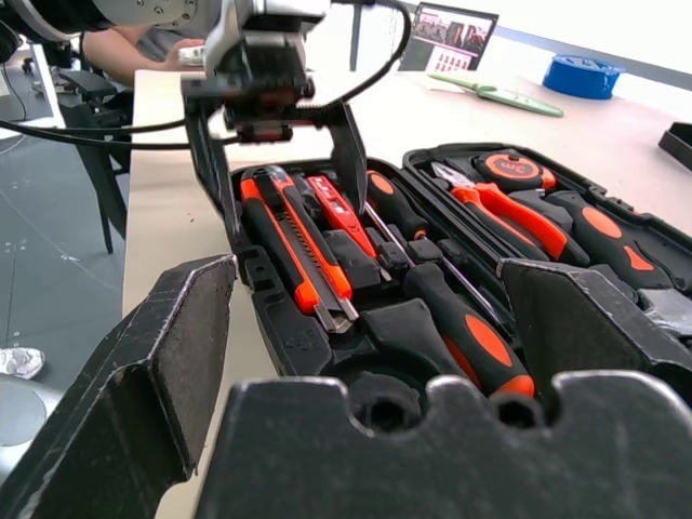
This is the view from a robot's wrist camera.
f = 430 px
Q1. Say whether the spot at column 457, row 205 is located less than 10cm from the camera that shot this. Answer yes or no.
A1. No.

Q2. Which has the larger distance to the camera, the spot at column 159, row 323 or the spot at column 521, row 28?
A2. The spot at column 521, row 28.

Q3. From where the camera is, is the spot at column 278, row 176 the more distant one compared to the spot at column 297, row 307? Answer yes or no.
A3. Yes.

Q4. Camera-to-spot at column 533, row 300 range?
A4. 8.8cm.

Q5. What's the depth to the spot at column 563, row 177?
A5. 37.0cm.

